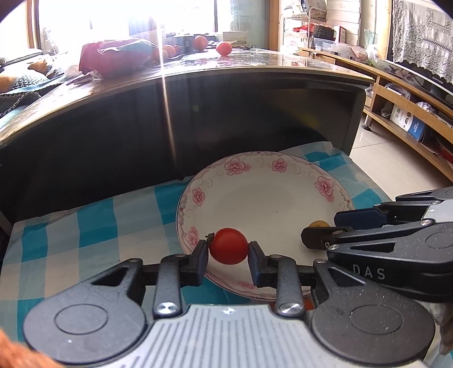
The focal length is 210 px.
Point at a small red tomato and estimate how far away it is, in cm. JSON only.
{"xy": [228, 245], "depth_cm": 13.9}
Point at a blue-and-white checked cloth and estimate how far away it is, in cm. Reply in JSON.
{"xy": [85, 232], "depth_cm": 20.5}
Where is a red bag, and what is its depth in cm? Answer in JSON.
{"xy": [113, 60], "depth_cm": 18.4}
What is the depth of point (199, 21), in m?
1.761
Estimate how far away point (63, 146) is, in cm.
17.0
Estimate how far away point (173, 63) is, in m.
0.238
